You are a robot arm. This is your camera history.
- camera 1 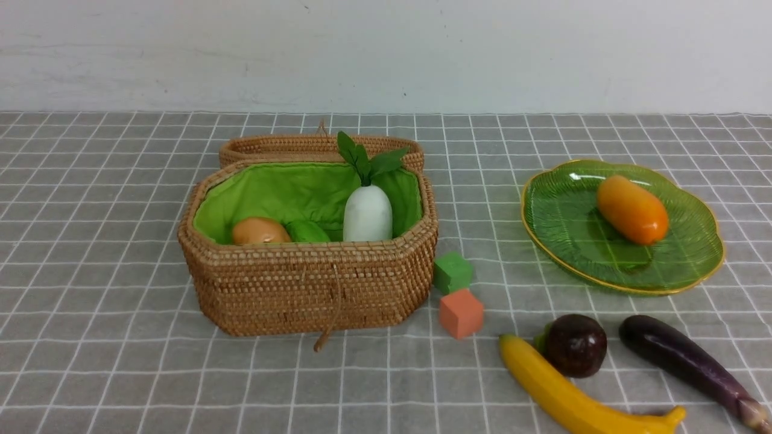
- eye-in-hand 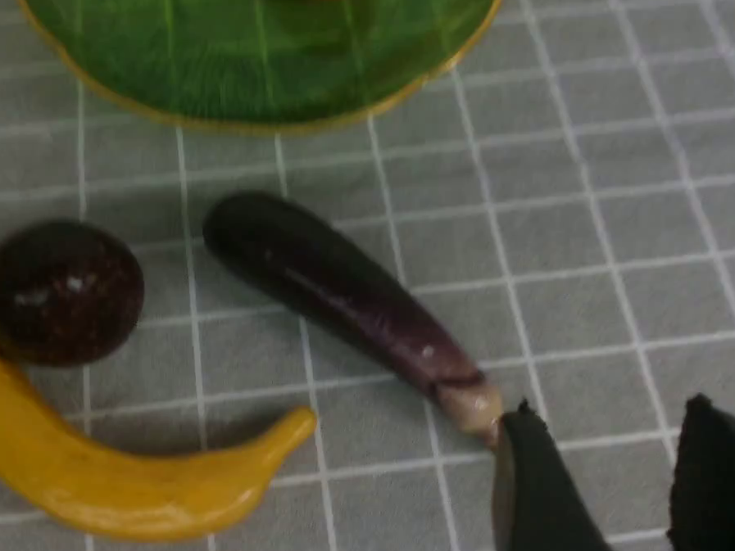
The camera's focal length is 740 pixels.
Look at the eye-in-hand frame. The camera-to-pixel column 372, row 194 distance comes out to 0.36 m.
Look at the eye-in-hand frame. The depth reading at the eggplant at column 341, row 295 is 0.30 m.
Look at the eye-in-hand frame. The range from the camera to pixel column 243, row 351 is 0.32 m.
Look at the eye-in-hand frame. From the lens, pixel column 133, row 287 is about 0.30 m away.
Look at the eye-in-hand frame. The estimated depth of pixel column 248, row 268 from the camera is 0.31 m.
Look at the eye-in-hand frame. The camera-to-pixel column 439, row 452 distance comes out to 0.31 m.
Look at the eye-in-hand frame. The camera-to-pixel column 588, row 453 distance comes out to 0.31 m.
